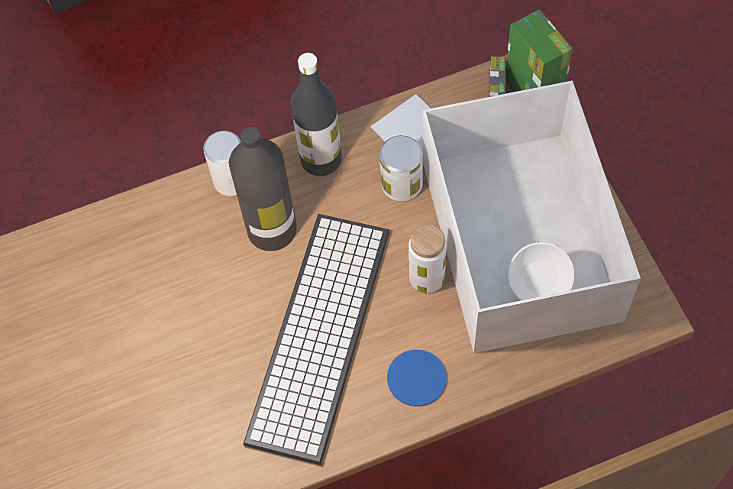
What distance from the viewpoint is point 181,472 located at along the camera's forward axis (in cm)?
196.6

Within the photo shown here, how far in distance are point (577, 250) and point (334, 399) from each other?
0.497 meters

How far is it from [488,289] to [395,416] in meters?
0.275

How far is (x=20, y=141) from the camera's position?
10.679ft

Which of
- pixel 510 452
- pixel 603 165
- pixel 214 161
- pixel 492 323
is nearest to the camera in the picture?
pixel 492 323

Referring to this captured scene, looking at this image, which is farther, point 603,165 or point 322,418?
point 603,165

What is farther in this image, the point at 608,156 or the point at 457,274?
the point at 608,156

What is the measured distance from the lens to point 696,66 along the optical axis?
10.761 ft

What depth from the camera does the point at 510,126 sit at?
215.6 cm

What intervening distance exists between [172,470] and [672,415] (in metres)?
1.347

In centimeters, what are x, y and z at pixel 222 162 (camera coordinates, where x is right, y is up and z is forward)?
(-24.6, 14.0, 208.7)

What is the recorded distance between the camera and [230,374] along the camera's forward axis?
6.690ft

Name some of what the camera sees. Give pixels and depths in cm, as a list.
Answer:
- keyboard [317,340]: 204.2 cm
- can [401,168]: 207.8 cm

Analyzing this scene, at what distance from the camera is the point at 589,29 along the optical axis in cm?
334.9

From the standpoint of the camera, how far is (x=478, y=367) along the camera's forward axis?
2028 mm

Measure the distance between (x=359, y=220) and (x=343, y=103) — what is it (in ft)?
3.804

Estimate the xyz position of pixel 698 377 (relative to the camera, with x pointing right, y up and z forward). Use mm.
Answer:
(782, -314, 2883)

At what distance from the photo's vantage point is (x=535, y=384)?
2010 mm
